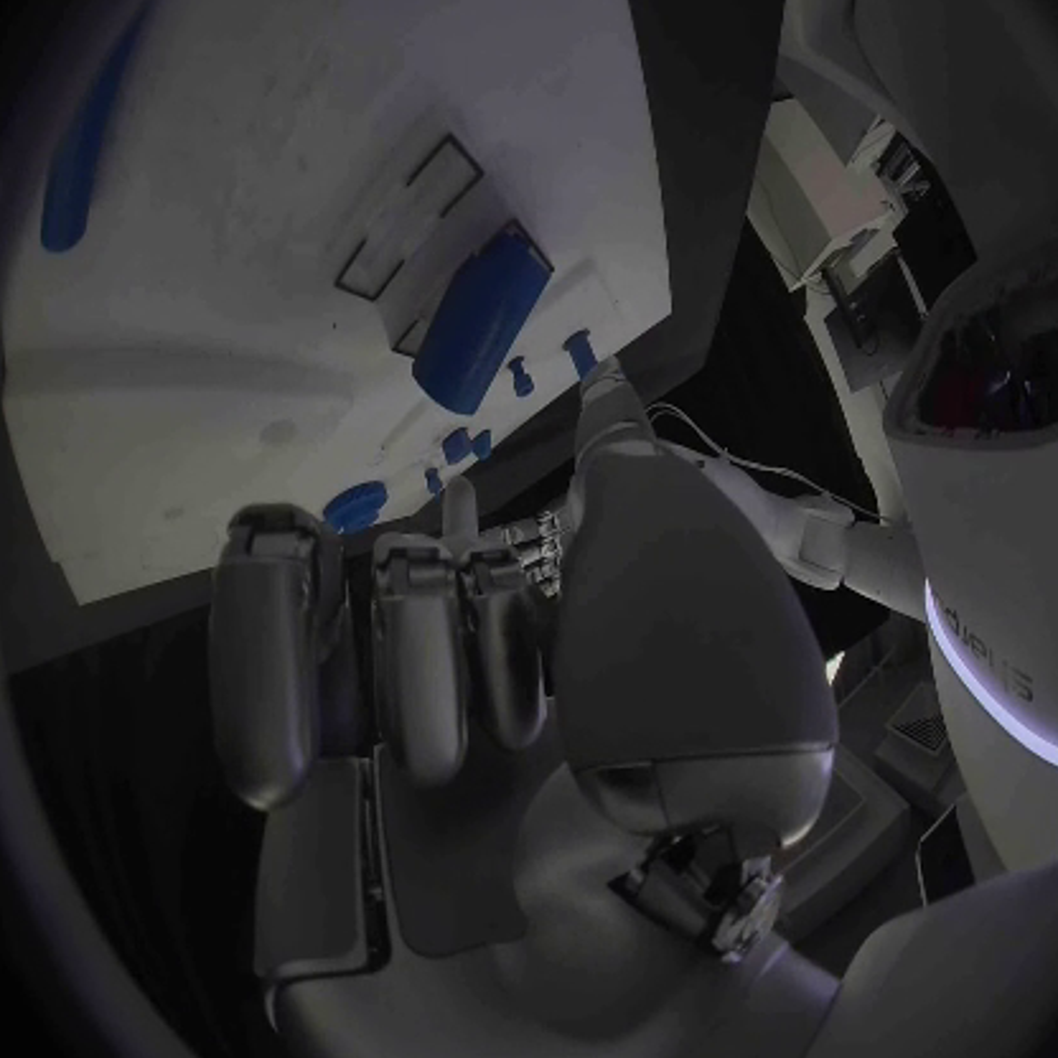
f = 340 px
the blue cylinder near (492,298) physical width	2.9 cm
